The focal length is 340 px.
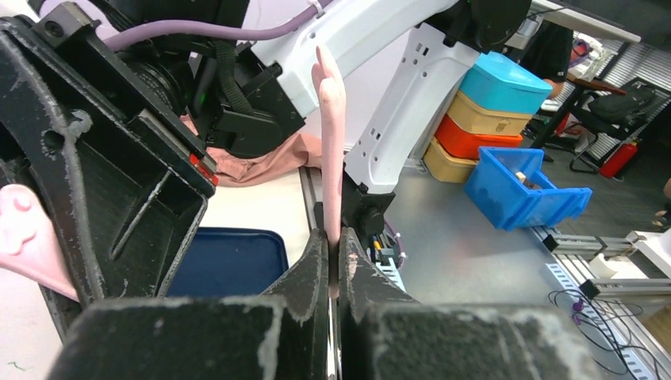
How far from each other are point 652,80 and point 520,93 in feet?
11.946

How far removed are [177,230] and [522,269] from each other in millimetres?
641

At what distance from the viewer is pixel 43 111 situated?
4.65 inches

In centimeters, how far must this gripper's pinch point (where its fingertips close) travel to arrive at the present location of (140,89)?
10.9

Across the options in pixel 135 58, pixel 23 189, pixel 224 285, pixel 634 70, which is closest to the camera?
pixel 23 189

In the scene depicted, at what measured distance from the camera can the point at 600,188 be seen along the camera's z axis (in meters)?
3.094

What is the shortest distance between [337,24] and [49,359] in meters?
0.407

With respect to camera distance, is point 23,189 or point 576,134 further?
point 576,134

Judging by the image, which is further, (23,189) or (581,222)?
(581,222)

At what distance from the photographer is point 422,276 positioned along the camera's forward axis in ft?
1.803

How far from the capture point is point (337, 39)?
0.265 meters

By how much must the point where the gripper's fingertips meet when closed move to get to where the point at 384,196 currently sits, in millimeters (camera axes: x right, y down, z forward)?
(59, -11, 292)

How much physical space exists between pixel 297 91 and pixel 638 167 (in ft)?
14.988

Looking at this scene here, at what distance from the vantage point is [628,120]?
10.107 ft

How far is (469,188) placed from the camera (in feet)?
2.511

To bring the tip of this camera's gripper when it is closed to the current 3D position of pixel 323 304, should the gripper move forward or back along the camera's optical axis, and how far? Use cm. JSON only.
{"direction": "back", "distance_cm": 7.8}

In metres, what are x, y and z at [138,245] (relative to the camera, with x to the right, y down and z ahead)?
(-0.083, 0.022, 0.140)

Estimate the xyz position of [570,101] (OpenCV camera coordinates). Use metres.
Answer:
(2.160, -0.842, 3.195)

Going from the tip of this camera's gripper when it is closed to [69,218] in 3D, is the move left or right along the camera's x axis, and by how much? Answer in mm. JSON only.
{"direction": "left", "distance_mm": 90}

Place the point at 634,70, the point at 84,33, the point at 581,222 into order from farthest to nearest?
the point at 634,70 → the point at 581,222 → the point at 84,33

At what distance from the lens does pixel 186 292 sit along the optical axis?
41.5 cm

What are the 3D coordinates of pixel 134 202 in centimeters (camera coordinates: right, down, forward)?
(-9.1, 0.5, 14.9)

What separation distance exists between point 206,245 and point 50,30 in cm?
38.0

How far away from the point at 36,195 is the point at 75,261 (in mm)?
29

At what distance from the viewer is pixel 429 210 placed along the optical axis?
2.275ft

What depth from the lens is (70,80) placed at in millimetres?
132

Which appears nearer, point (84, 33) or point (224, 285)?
point (84, 33)
